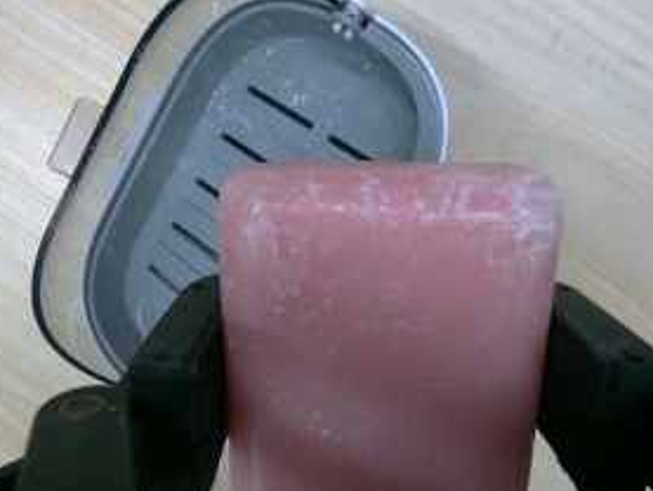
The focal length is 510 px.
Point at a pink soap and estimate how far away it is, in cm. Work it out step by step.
Position in the image: (390, 258)
Edges: (229, 362), (541, 362)
Apparent span = 541 − 229 = 312 px
Physical span ≈ 4.8 cm
Distance from the camera = focal length × physical span / apparent span = 510 × 4.8 / 312 = 7.8 cm
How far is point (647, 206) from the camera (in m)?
0.178
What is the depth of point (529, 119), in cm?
17.6
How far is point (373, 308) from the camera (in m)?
0.075
